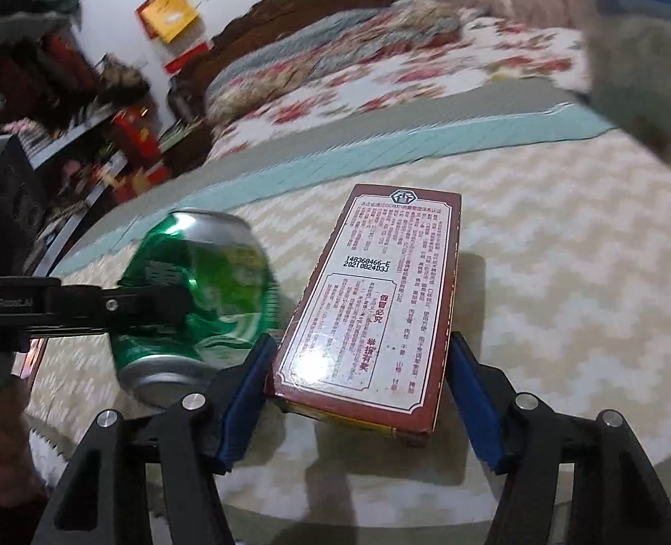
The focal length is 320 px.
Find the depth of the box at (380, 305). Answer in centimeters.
11.3
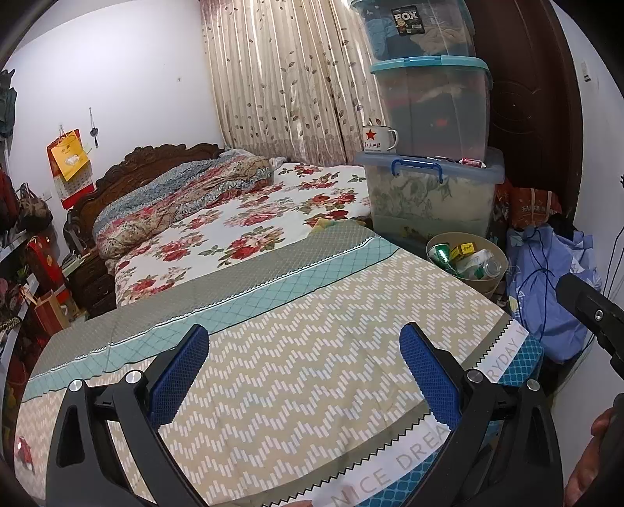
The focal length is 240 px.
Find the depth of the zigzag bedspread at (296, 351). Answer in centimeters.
33.2
